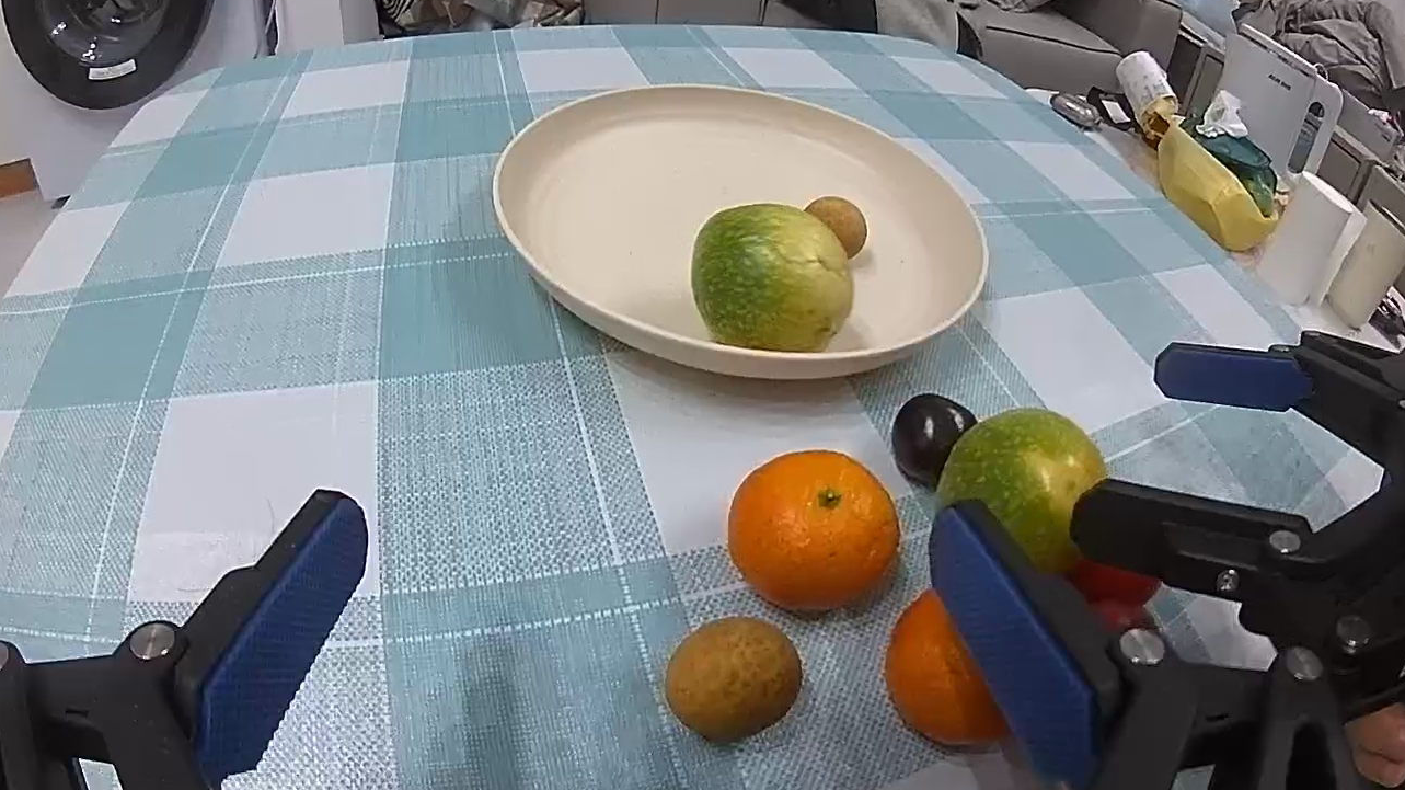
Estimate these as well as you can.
The green-yellow fruit at pixel column 769, row 276 — how wide is it in reality, in centimetres? Answer: 6.1
camera to the sofa at pixel column 1040, row 32 distance pls
(Unit: centimetres) Answer: 141.8
Which one's nearer, the cream plate at pixel column 621, row 164 or the yellow bag at pixel column 1212, row 186? Answer: cream plate
How distant is the sofa at pixel column 1040, row 32 from the cream plate at pixel column 621, row 164, in centimetres? Answer: 159.9
